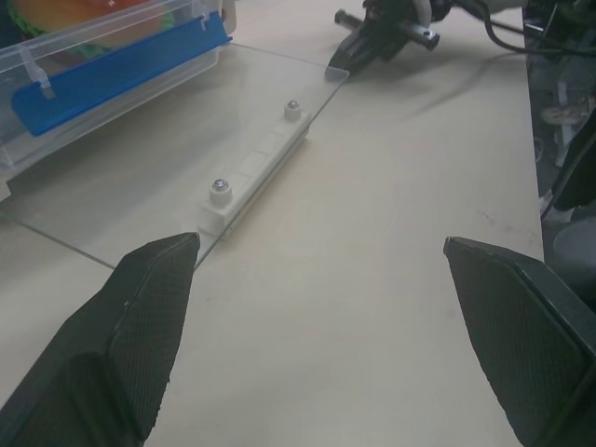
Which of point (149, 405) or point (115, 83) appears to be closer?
point (149, 405)

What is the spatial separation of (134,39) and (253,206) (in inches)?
5.38

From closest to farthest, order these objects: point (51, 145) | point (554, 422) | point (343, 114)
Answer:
point (554, 422) < point (51, 145) < point (343, 114)

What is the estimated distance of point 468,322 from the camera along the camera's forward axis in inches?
3.49

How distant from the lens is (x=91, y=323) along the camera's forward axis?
6.0cm

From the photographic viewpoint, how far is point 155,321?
0.236 ft

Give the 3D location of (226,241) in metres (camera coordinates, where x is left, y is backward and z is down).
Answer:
(0.043, -0.224, 0.010)

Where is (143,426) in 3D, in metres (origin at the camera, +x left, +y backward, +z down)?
(0.028, -0.067, 0.037)

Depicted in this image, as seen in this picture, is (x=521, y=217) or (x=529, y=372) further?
(x=521, y=217)

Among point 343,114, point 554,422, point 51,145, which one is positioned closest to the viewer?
point 554,422

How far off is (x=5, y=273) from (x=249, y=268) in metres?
0.139

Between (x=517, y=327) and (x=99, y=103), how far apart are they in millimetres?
238

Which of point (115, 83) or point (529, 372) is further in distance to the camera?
point (115, 83)

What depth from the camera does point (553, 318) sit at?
6.3 cm

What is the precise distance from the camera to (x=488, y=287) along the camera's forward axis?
0.266 ft

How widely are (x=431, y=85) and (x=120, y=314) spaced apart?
0.367m

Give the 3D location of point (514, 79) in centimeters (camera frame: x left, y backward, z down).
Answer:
(-22.0, -36.8, -14.8)

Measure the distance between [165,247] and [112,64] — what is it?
19.2 cm

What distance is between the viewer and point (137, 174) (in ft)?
0.860

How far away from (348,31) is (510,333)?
0.430 m

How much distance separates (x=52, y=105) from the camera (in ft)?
0.649

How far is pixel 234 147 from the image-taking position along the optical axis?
283 millimetres

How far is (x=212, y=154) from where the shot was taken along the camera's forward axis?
278mm
